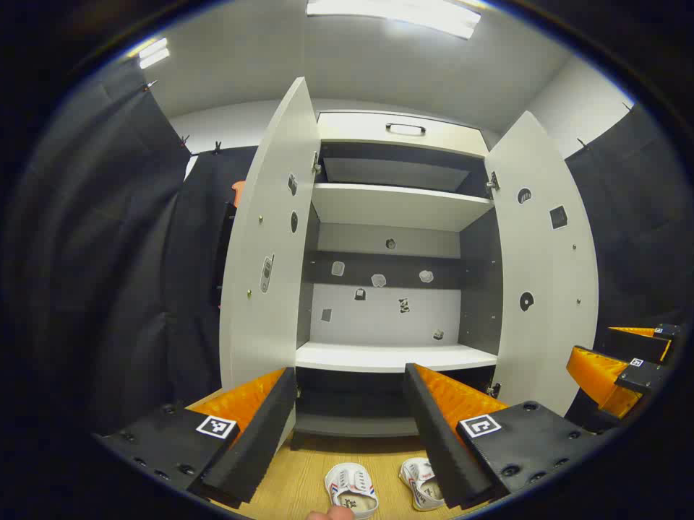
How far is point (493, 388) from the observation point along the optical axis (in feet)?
1.206

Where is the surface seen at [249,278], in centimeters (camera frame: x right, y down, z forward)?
(-10.6, 2.3, 23.7)

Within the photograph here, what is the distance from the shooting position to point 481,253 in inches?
22.56

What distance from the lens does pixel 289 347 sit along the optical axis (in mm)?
386

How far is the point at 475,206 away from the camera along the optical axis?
1.757ft

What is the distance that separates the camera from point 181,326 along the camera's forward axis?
81.0 centimetres

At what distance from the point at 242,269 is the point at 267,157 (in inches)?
6.36

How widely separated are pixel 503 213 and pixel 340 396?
725 mm

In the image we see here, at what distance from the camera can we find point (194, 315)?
2.941ft

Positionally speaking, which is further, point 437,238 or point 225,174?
point 225,174

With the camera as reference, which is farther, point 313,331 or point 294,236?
point 313,331

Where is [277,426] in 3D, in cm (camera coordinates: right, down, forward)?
(-3.6, 9.6, 8.5)

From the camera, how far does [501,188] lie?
0.454m

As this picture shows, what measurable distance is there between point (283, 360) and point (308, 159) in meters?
0.459

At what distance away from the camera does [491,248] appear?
1.685 ft

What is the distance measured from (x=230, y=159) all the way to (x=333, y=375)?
1.400 meters

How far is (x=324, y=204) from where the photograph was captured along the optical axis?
0.608 m

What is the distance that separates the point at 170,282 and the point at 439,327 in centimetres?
112.5

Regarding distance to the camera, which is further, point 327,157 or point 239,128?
point 239,128

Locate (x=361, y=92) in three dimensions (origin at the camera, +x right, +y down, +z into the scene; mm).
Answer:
(122, -1753, 1590)

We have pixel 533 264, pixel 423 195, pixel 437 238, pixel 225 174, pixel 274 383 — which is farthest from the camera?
pixel 225 174

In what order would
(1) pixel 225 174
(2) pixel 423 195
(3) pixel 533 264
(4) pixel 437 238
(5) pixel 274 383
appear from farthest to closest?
(1) pixel 225 174 → (4) pixel 437 238 → (2) pixel 423 195 → (3) pixel 533 264 → (5) pixel 274 383

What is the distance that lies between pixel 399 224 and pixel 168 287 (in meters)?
1.009
